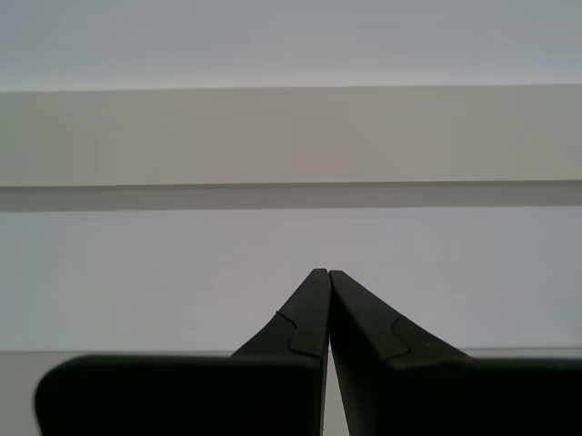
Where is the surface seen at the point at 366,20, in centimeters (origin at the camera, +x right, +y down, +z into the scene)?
(7.7, -22.0, 38.5)

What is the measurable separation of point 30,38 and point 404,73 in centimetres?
42.7

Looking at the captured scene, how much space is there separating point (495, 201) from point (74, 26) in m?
0.541

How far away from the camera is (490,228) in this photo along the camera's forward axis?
1.482 ft

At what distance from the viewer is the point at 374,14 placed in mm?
383

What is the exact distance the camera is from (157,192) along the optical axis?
0.446m

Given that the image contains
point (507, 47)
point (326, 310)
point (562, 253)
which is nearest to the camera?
point (326, 310)

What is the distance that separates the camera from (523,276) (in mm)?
469

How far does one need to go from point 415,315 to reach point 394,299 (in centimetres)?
4.0

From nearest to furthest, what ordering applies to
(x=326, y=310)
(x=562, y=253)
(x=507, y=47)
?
(x=326, y=310) < (x=507, y=47) < (x=562, y=253)

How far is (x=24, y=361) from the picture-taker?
1.641ft

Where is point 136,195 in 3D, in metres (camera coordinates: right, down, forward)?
(-0.204, -0.031, 0.447)

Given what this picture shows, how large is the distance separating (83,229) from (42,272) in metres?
0.092

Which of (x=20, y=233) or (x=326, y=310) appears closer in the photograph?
(x=326, y=310)

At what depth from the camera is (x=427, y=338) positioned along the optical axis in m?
0.064

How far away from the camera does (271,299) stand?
0.484 meters

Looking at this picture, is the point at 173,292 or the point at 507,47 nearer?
the point at 507,47

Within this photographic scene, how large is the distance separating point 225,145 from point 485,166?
0.975ft

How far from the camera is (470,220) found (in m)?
0.449

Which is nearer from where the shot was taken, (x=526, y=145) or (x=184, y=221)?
(x=526, y=145)

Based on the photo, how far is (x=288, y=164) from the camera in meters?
0.404

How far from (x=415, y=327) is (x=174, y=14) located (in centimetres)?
43.5

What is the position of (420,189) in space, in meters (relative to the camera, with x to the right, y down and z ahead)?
(0.155, -0.038, 0.439)
